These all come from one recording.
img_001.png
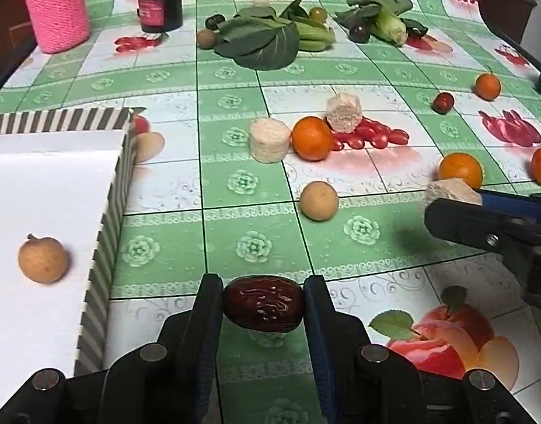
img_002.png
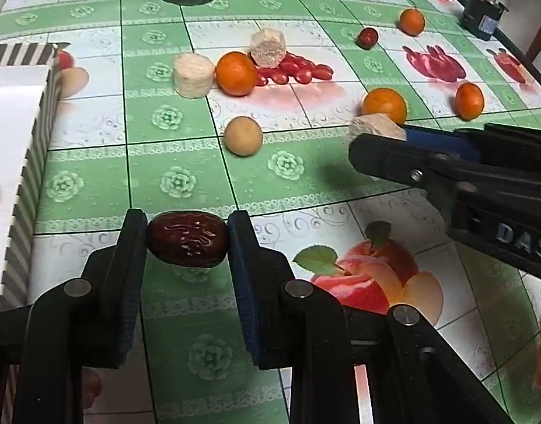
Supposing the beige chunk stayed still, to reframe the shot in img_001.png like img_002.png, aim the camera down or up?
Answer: down
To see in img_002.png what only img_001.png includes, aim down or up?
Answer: up
